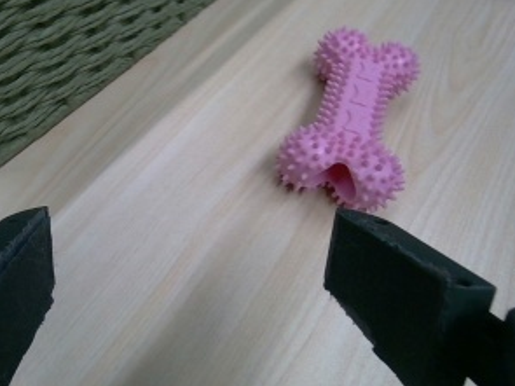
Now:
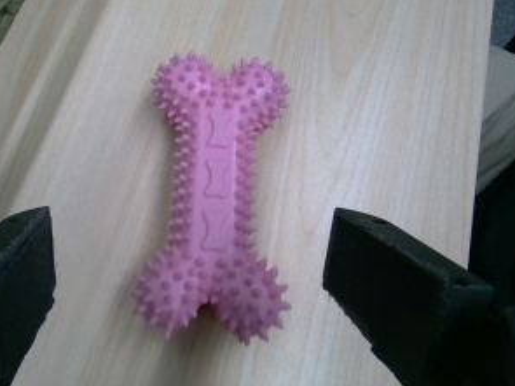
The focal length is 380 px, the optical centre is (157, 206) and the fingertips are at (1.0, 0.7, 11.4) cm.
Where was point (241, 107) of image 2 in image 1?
[385, 64]
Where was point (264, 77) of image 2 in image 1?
[406, 52]
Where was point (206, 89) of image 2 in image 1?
[362, 48]
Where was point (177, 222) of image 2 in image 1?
[325, 112]
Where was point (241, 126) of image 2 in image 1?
[383, 74]
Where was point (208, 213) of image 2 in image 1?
[352, 110]
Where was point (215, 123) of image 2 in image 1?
[365, 67]
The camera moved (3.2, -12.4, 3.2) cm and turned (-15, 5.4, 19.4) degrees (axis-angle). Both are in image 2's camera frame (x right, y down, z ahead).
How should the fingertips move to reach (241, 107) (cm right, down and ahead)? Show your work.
Match in image 1: (385, 64)
Lens distortion: small
With the camera's turn undone = (385, 64) rotated by (15, -5.4, -19.4) degrees = (290, -128)
Parallax in y = -128 − 107 = -235 px
Pixels from centre = -128 − 206 = -334 px
Depth = (focal length × move down − pixels from centre × move ahead) / parallax = (380 × (-12.4) − (-334) × 3.2) / (-235) = (-4712 − (-1068.8)) / (-235) = -3643.2 / (-235) = 15.5 cm
Right of the camera = (x − centre x) × depth / focal length = (241 − 157) × 15.5 / 380 = 3.4 cm
Down from the camera = (y − centre y) × depth / focal length = (107 − 206) × 15.5 / 380 = -4.0 cm
From the fingertips = (right, down, depth) − fingertips = (3.4, -4.0, 15.5) − (1.0, 0.7, 11.4) = (2.4, -4.7, 4.1) cm
Would closing now pinch that exact spot? no
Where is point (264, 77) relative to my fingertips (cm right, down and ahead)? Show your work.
Match in image 1: (406, 52)
Lens distortion: small
With the camera's turn undone = (406, 52) rotated by (15, -5.4, -19.4) degrees = (309, -150)
Parallax in y = -150 − 77 = -227 px
Pixels from centre = -150 − 206 = -356 px
Depth = (focal length × move down − pixels from centre × move ahead) / parallax = (380 × (-12.4) − (-356) × 3.2) / (-227) = (-4712 − (-1139.2)) / (-227) = -3572.8 / (-227) = 15.7 cm
Right of the camera = (x − centre x) × depth / focal length = (264 − 157) × 15.7 / 380 = 4.4 cm
Down from the camera = (y − centre y) × depth / focal length = (77 − 206) × 15.7 / 380 = -5.3 cm
From the fingertips = (right, down, depth) − fingertips = (4.4, -5.3, 15.7) − (1.0, 0.7, 11.4) = (3.4, -6.0, 4.3) cm
Would closing now pinch that exact spot? no
